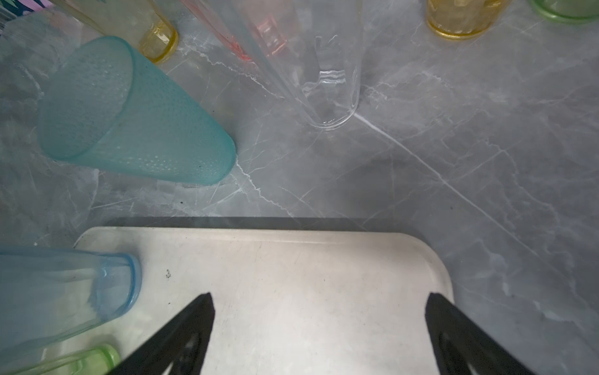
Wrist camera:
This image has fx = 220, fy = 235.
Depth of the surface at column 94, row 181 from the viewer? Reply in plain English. 12.0 inches from the camera.
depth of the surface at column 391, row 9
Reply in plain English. It's 8.4 inches away.
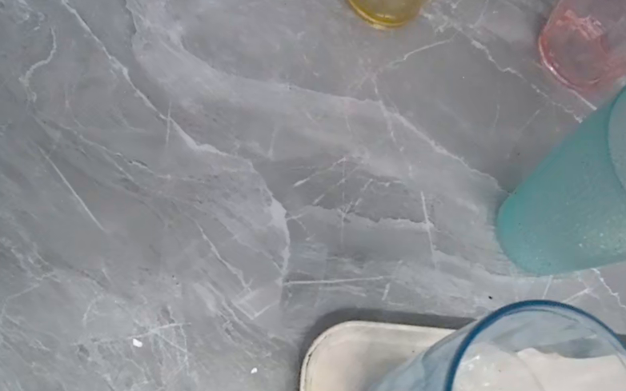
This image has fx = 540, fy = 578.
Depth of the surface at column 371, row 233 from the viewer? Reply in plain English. 14.0 inches from the camera.
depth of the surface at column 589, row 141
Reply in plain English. It's 11.2 inches away.
